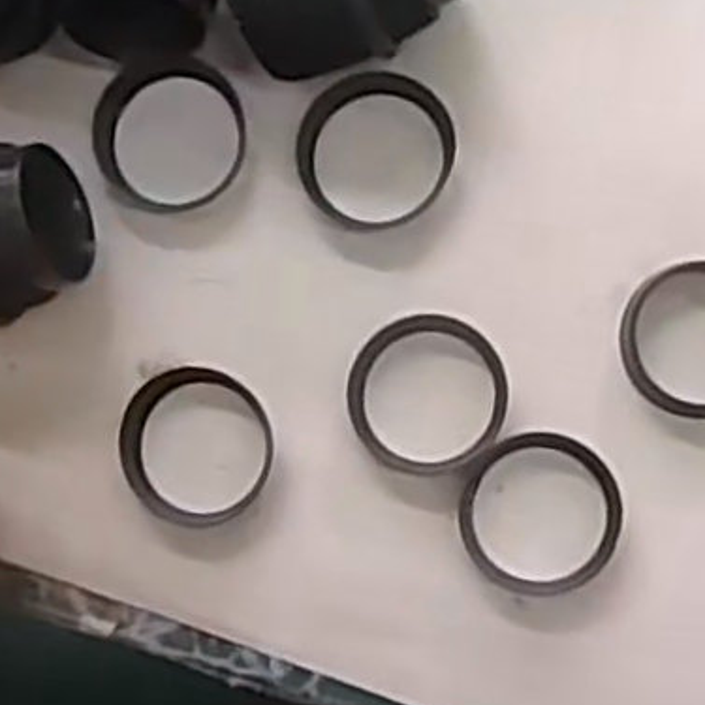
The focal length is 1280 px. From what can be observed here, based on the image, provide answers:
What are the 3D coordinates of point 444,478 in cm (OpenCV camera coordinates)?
(2.6, 3.6, 36.0)

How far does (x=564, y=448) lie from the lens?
1.149ft

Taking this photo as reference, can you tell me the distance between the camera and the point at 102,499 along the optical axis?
1.204 ft

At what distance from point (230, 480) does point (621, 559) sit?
112 millimetres

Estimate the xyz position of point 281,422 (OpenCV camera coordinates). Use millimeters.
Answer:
(-20, 20, 365)

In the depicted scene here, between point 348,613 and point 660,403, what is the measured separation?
0.105m

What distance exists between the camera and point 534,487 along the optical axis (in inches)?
14.06

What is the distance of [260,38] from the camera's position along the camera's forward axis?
0.352 meters

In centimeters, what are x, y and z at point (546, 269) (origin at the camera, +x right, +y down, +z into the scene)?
(5.5, -2.3, 36.2)

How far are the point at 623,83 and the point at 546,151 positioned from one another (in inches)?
1.14

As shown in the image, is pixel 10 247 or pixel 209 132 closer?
pixel 10 247

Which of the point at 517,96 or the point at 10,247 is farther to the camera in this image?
the point at 517,96

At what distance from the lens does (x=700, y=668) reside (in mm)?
350

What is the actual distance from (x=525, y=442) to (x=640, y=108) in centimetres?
10.1

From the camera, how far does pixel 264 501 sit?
365 millimetres

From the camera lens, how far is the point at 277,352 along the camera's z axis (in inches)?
14.42

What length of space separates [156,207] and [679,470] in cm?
16.7

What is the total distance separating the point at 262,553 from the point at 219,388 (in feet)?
0.161

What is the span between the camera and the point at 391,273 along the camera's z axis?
1.200 ft

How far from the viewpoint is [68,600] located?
14.55 inches
